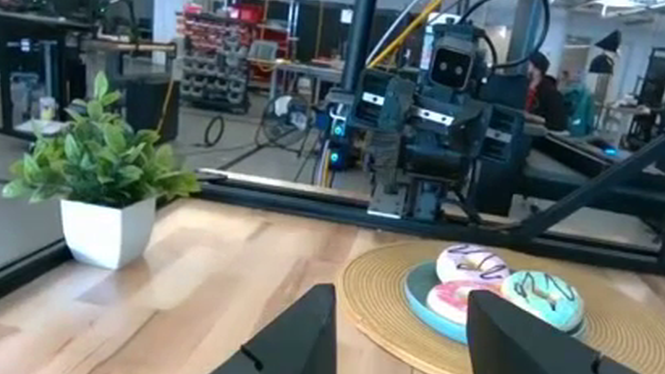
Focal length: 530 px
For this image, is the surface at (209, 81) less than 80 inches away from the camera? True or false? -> False
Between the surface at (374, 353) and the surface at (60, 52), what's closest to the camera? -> The surface at (374, 353), it seems.
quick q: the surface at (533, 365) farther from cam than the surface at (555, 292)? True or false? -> False
